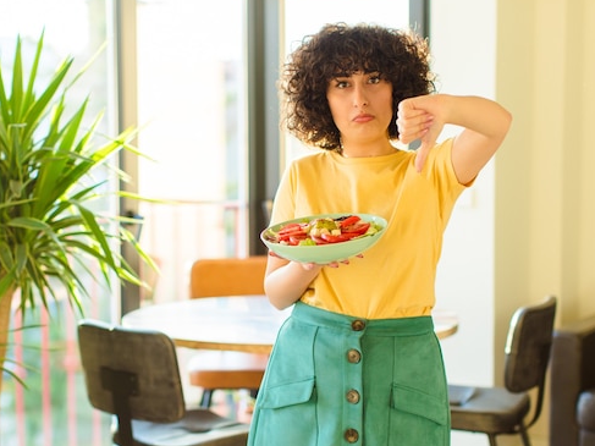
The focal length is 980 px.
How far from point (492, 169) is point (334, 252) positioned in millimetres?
2599

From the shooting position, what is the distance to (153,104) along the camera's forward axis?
4491 millimetres

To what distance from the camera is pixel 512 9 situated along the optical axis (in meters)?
4.07

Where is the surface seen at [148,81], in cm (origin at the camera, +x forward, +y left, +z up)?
(440, 67, 64)

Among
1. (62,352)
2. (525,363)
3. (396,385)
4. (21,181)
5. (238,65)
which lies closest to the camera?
(396,385)

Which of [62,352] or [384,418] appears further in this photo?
[62,352]

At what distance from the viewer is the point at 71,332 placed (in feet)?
13.0

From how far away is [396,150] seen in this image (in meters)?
1.72

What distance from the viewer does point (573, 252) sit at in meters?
4.45

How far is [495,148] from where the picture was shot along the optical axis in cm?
156

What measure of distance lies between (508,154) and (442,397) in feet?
8.59

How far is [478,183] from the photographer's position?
4051 mm

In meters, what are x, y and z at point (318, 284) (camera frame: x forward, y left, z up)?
(1.67, -0.04, -0.10)

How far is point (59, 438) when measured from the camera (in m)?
4.04

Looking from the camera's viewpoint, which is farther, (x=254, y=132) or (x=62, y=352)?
(x=254, y=132)

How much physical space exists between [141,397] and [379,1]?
245 cm

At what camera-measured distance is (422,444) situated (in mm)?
1611

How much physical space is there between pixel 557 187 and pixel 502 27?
2.48 ft

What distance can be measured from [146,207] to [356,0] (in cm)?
135

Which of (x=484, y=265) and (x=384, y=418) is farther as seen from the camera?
(x=484, y=265)

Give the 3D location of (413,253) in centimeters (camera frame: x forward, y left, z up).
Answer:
(161, -19, -5)

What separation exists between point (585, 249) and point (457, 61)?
1.10 m

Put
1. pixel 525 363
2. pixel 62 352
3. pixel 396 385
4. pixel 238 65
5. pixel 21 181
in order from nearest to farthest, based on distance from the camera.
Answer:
pixel 396 385 → pixel 21 181 → pixel 525 363 → pixel 62 352 → pixel 238 65
